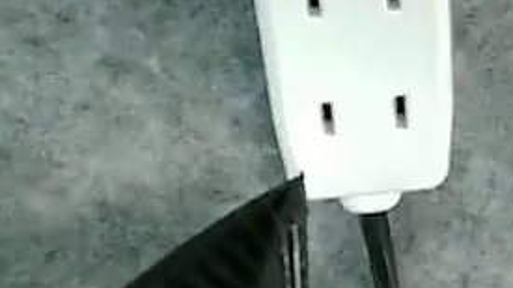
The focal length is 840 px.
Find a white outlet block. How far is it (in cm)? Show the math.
Location: (347, 47)
Edge pixels: (264, 63), (450, 45)
Span in the image = √((450 − 264)² + (63 − 45)²) = 187 px
Real span ≈ 3.0 cm
Distance from the camera = focal length × real span ÷ span in the image = 840 × 3.0 ÷ 187 = 13.5 cm
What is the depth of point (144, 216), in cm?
16.9
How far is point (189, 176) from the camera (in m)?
0.17
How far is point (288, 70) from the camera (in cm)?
13.5
